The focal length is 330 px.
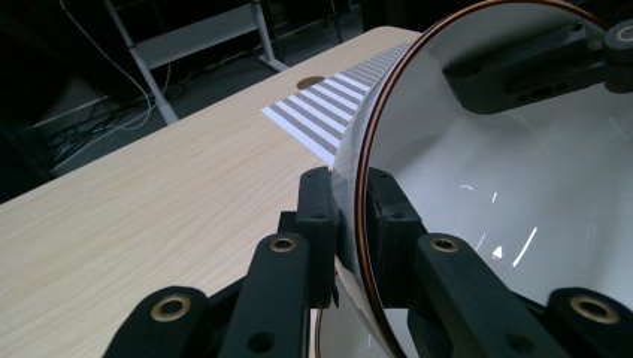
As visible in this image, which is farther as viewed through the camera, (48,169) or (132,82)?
(132,82)

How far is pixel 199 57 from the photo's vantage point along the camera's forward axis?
2.25 meters

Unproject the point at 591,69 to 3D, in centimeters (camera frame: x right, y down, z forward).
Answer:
(7.2, -2.9, 8.4)

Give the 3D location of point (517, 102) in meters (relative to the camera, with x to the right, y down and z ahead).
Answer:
(0.060, -0.023, 0.097)

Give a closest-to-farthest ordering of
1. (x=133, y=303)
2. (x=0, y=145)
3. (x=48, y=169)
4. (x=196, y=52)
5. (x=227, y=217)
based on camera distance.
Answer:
(x=133, y=303), (x=227, y=217), (x=0, y=145), (x=48, y=169), (x=196, y=52)

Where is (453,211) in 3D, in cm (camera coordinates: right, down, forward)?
(6.2, 1.4, 14.6)

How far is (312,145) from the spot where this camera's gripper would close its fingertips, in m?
0.30

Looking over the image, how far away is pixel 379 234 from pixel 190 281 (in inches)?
10.36

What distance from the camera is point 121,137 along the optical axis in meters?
1.82

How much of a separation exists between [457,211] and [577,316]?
0.10 metres

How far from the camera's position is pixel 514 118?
0.13m

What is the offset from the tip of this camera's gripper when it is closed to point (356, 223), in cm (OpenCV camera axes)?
(-0.1, 0.2, -4.2)

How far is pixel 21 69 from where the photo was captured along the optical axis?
1722 millimetres

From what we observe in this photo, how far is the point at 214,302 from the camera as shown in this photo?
62 mm

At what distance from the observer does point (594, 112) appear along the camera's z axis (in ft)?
0.38

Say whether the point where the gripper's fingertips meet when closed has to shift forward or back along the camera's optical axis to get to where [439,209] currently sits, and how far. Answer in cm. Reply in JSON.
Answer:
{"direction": "forward", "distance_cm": 3.1}

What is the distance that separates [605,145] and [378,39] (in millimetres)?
563

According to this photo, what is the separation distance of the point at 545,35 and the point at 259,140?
369mm

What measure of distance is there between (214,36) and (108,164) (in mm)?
1752

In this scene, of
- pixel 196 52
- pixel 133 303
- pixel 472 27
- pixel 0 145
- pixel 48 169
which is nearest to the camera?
pixel 472 27

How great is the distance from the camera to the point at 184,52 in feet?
6.23

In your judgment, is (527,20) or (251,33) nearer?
(527,20)

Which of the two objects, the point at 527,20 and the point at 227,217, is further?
the point at 227,217

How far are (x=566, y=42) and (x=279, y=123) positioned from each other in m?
0.39

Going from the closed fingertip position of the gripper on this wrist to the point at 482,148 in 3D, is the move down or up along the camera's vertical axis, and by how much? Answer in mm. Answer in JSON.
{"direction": "up", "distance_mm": 21}

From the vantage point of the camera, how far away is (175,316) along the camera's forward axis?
5.4cm

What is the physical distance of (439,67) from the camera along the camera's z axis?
0.10m
